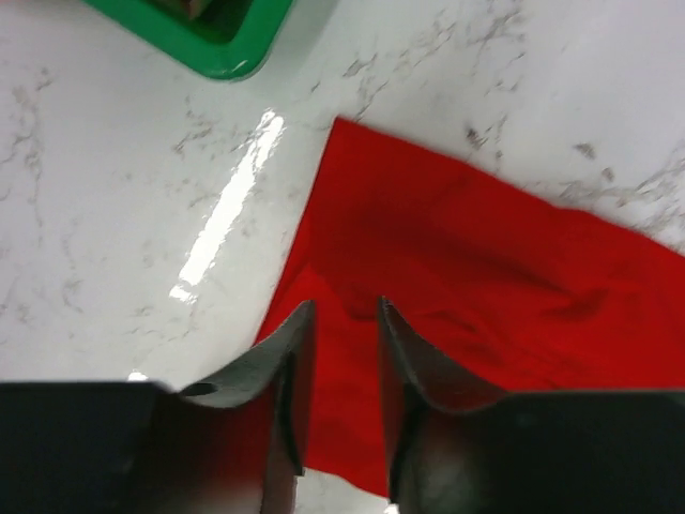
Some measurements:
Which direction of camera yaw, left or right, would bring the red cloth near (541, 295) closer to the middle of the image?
right
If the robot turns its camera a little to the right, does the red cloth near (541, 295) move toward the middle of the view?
yes
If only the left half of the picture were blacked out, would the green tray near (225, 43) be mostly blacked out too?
yes
